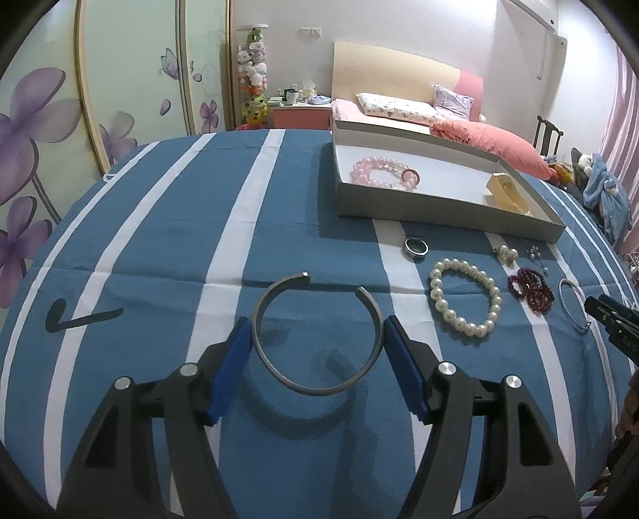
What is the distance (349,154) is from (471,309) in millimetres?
252

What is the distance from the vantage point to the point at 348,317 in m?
0.15

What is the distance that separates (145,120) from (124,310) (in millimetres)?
1108

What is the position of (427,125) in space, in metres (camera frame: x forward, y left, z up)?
(1.541, -0.831, 1.033)

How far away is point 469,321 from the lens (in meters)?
0.15

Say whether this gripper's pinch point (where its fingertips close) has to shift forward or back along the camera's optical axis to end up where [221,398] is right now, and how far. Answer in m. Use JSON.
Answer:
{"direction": "back", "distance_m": 0.061}

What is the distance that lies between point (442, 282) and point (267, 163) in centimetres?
24.3

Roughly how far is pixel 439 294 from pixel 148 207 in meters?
0.30

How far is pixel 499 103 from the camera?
163.8cm

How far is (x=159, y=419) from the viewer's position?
0.09 m

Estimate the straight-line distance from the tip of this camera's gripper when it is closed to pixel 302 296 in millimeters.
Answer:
33

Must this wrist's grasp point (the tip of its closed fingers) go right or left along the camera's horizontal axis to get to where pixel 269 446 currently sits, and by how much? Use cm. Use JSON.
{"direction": "left", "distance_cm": 2.5}

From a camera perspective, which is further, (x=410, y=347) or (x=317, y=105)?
(x=317, y=105)

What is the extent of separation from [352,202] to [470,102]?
2438 mm

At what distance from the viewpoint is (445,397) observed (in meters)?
0.06

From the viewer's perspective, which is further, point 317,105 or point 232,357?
point 317,105

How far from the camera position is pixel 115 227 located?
20.0 cm

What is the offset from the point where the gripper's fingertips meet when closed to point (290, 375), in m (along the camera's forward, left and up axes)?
(-0.006, 0.015, -0.029)

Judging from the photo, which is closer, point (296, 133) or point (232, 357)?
point (232, 357)

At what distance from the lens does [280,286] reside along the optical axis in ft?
0.43

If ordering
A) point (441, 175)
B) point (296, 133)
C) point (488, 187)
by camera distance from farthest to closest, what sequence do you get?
point (296, 133)
point (441, 175)
point (488, 187)

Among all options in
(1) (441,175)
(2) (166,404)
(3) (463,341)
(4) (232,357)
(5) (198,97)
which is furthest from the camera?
(5) (198,97)

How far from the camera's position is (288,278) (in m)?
0.13

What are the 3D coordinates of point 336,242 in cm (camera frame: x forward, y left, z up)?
(19.6, -1.4, 1.4)

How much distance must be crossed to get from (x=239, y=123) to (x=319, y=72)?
839mm

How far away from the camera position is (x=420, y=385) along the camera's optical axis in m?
0.07

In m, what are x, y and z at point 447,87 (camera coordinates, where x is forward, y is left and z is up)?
(1.587, -1.164, 1.570)
